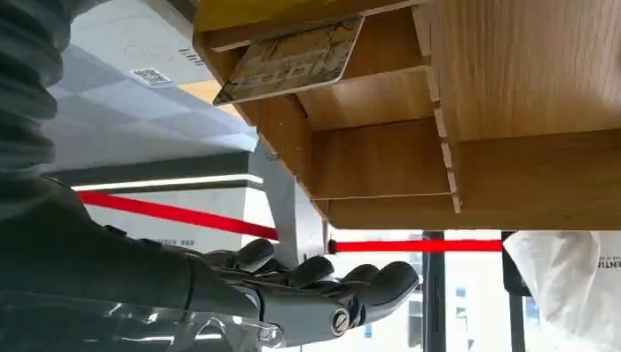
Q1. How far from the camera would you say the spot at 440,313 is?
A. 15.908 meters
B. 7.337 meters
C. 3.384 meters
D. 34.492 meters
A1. C. 3.384 meters

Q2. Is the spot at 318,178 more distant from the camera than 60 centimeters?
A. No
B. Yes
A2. A. No

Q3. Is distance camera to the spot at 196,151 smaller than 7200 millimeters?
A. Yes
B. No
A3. A. Yes

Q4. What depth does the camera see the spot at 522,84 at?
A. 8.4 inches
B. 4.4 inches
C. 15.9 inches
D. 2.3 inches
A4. A. 8.4 inches

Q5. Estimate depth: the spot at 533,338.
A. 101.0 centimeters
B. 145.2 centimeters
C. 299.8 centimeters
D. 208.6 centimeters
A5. C. 299.8 centimeters

